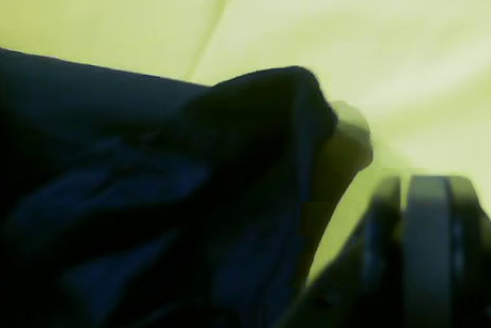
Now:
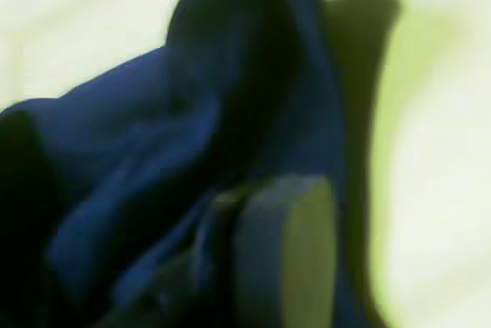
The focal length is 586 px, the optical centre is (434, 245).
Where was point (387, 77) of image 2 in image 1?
[344, 204]
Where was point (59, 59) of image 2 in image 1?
[27, 12]
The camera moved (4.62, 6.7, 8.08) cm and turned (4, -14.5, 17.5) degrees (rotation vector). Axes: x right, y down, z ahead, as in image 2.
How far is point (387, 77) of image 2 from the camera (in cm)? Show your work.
In image 1: (344, 204)
Lens distortion: small
Without the rotation = (344, 204) rotated by (-4, 14.5, -17.5) degrees = (489, 251)
Shift in y = 251 - 77 = 174 px
Pixels from centre = 251 - 245 = 6 px
Depth = (focal length * move down - pixels from centre * move ahead) / shift = (586 * 6.7 - 6 * 8.08) / 174 = (3926.2 - 48.48) / 174 = 3877.72 / 174 = 22.3 cm
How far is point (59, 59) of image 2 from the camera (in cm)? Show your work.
In image 1: (27, 12)
Lens distortion: small
Without the rotation = (27, 12) rotated by (-4, 14.5, -17.5) degrees = (185, 177)
Shift in x = 185 - 59 = 126 px
Pixels from centre = 185 - 434 = -249 px
Depth = (focal length * move right - pixels from centre * move ahead) / shift = (586 * 4.62 - (-249) * 8.08) / 126 = (2707.32 - (-2011.92)) / 126 = 4719.24 / 126 = 37.5 cm
